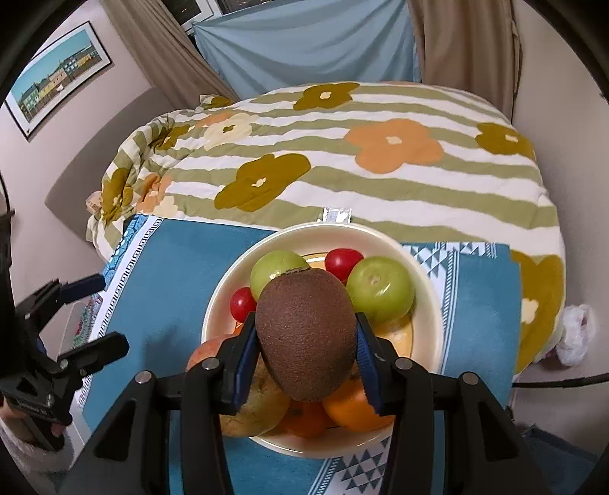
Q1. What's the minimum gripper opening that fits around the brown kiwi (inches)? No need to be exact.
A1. 2

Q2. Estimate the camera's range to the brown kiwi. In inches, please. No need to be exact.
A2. 4

